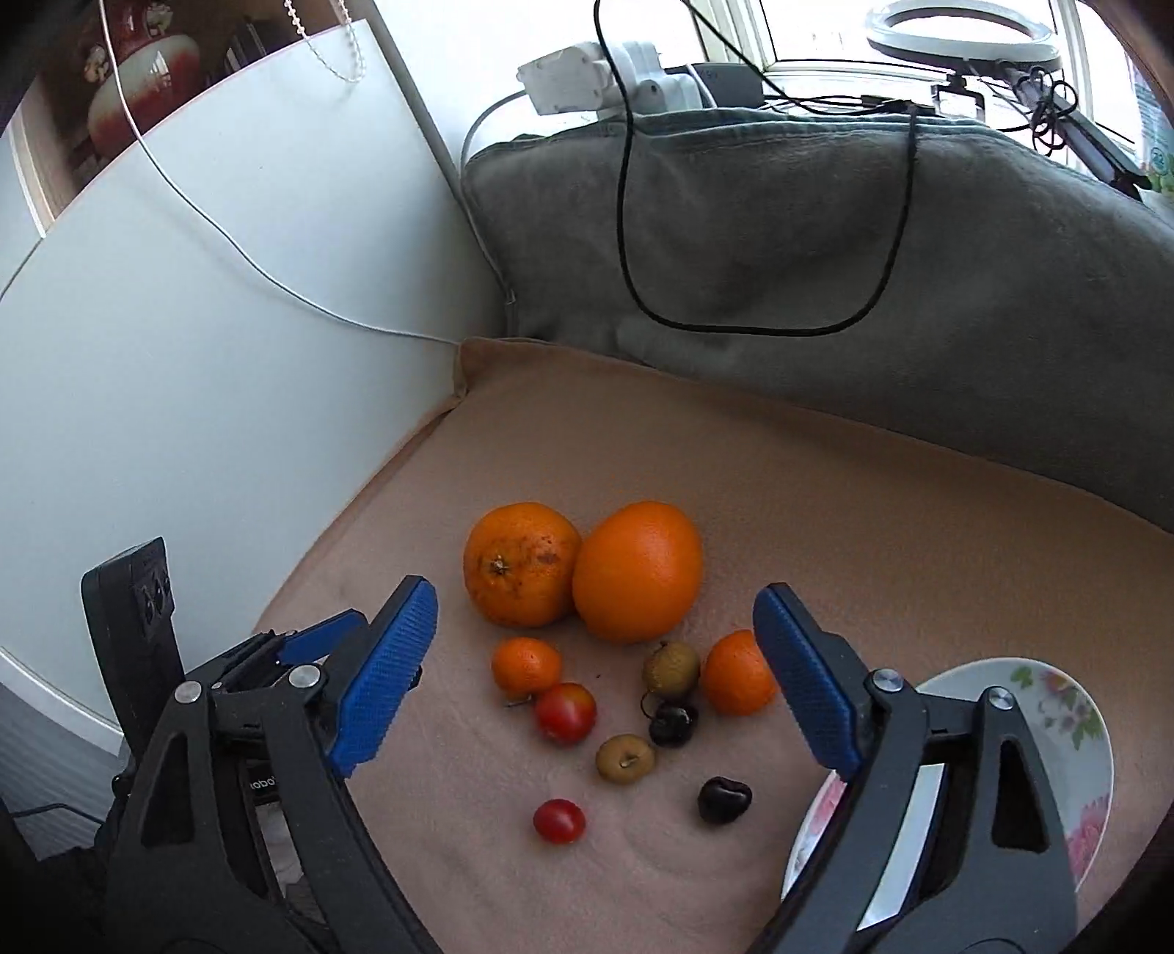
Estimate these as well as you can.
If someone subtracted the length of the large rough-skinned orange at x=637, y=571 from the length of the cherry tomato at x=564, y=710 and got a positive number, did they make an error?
Yes.
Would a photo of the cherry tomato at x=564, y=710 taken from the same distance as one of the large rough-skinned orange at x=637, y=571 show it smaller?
Yes.
